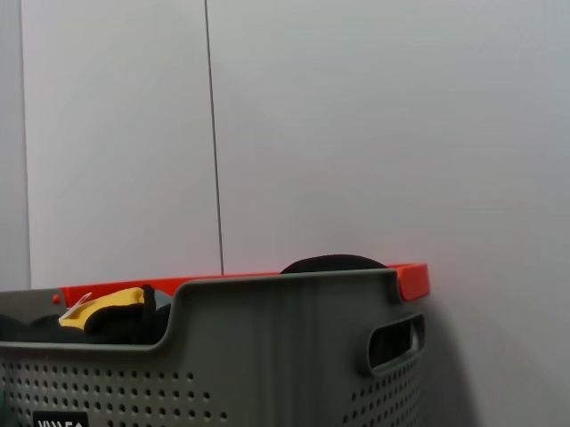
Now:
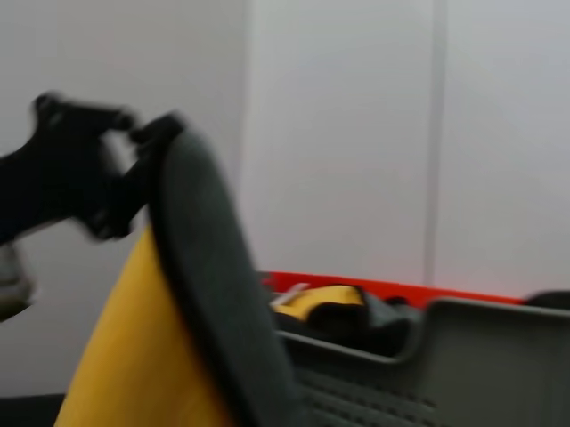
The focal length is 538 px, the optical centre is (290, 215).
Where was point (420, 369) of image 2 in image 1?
[179, 348]
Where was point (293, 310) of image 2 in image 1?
[77, 321]
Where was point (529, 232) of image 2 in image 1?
[295, 213]
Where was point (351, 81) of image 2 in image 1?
[128, 87]
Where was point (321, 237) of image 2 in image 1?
[119, 245]
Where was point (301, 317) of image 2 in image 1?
[82, 326]
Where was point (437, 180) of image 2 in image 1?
[218, 176]
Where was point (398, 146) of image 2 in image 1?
[180, 147]
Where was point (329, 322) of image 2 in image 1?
[110, 325]
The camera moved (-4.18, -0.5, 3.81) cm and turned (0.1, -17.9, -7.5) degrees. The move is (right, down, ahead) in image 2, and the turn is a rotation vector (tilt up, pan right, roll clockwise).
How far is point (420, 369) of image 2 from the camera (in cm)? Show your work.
In image 1: (179, 348)
Lens distortion: small
With the camera's turn undone = (179, 348) rotated by (-0.1, 17.9, 7.5) degrees = (332, 342)
Shift in x = 332 - 420 = -88 px
Pixels from centre = 332 - 290 = 42 px
Depth = (focal length · move right - pixels from centre · move ahead) / shift = (538 · (-4.18) - 42 · 3.81) / (-88) = (-2248.84 - 160.02) / (-88) = -2408.86 / (-88) = 27.4 cm
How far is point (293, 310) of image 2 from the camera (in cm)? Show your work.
In image 1: (77, 321)
Lens distortion: small
With the camera's turn undone = (77, 321) rotated by (-0.1, 17.9, 7.5) degrees = (244, 298)
Shift in x = 244 - 293 = -49 px
Pixels from centre = 244 - 290 = -46 px
Depth = (focal length · move right - pixels from centre · move ahead) / shift = (538 · (-4.18) - (-46) · 3.81) / (-49) = (-2248.84 - (-175.26)) / (-49) = -2073.58 / (-49) = 42.3 cm
